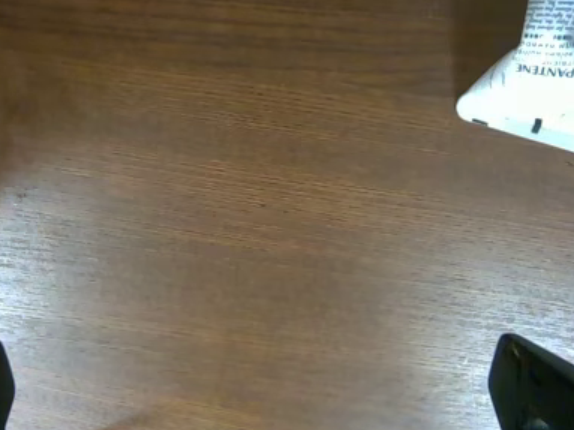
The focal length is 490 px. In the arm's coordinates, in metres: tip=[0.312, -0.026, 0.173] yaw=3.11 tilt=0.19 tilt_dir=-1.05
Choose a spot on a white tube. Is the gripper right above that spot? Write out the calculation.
White tube: pixel (550, 96)
Spot straight below the gripper: (286, 158)
Offset right in the picture ≈ 0.113 m
Offset up in the picture ≈ 0.042 m
Picture right, in the arm's axes = (cos(yaw), sin(yaw)) = (cos(3.11), sin(3.11)) = (-1.000, 0.032)
Picture up, in the arm's axes = (-sin(yaw), cos(yaw)) = (-0.032, -1.000)
Move = offset right × picture right + offset up × picture up = 0.113 × (-1.000, 0.032) + 0.042 × (-0.032, -1.000) = (-0.114, -0.038) m
New position = tip + move = (0.312, -0.026) + (-0.114, -0.038) = (0.198, -0.064) m
Distance to move = √((-0.114)² + (-0.038)²) = 0.120 m
Lined up (within 0.02 m)? 0.120 ≥ 0.02, so no
